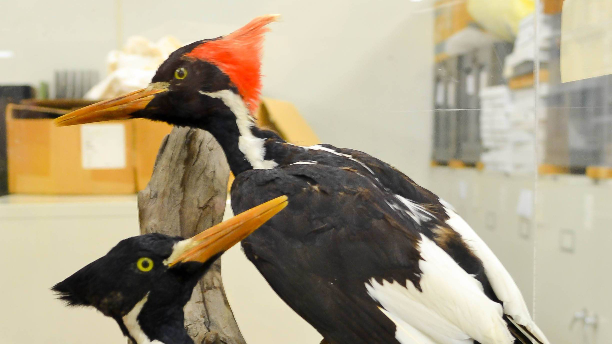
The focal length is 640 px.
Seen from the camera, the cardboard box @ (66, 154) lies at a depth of 1.4 metres.
